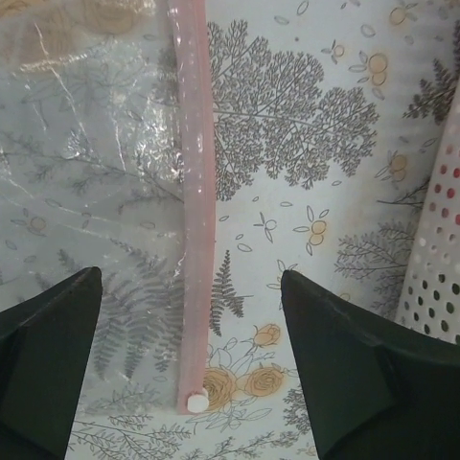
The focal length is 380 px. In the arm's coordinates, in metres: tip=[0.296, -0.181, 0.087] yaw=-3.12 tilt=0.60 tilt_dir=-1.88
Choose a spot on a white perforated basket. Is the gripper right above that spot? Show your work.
White perforated basket: at (453, 301)
Spot straight below the gripper: (165, 228)
Gap right in the picture ≈ 0.140 m
Gap up in the picture ≈ -0.029 m
Picture right, in the arm's axes = (cos(yaw), sin(yaw)) = (cos(-3.12), sin(-3.12)) = (-1.000, -0.022)
Picture up, in the arm's axes = (-sin(yaw), cos(yaw)) = (0.022, -1.000)
Move = gap right × picture right + gap up × picture up = 0.140 × (-1.000, -0.022) + (-0.029) × (0.022, -1.000) = (-0.141, 0.026) m
New position = tip + move = (0.296, -0.181) + (-0.141, 0.026) = (0.155, -0.155) m
Distance to move = √((-0.141)² + 0.026²) = 0.143 m
Lined up (within 0.02 m)? 0.143 ≥ 0.02, so no
